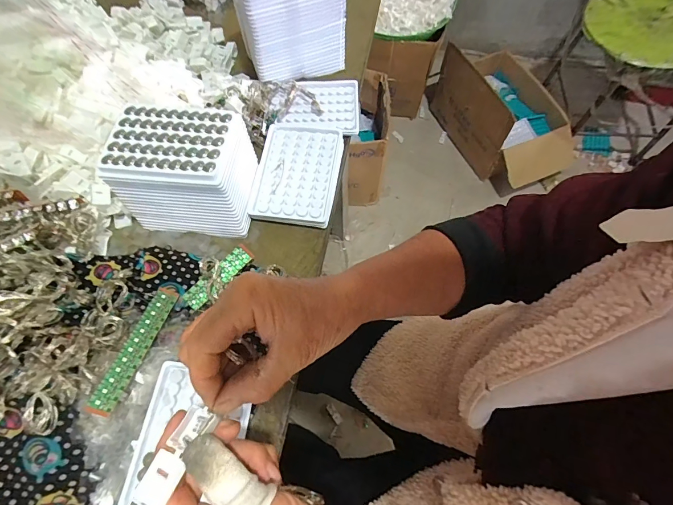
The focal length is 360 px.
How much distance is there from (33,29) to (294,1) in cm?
31.6

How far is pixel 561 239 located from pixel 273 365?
0.24 m

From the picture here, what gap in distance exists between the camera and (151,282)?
40.1cm

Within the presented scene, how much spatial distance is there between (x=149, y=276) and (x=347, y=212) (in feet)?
2.87

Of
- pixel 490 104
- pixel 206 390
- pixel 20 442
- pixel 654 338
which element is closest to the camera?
pixel 654 338

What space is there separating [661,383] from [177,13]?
2.473 ft

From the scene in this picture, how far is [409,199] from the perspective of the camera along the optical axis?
1270 mm

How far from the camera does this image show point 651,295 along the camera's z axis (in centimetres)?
17.5

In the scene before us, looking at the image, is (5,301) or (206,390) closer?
(206,390)

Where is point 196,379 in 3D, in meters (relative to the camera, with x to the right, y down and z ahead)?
(-0.082, 0.074, 0.212)

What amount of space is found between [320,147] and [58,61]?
331 millimetres

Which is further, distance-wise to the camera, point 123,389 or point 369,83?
point 369,83

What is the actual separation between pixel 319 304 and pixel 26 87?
44.7cm

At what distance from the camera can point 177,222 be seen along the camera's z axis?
0.42 meters

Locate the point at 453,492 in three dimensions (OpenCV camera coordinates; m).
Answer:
(0.083, 0.171, 0.257)

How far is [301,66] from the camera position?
1.695 ft

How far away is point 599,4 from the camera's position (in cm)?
99.6

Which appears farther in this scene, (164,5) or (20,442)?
(164,5)

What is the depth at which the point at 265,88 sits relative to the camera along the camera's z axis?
510 mm

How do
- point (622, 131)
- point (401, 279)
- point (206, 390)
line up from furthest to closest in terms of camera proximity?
point (622, 131) > point (401, 279) > point (206, 390)

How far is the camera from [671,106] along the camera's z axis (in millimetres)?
1280

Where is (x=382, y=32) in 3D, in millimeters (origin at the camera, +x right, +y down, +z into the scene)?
(151, -729, 1193)

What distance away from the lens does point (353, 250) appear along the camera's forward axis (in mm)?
1186
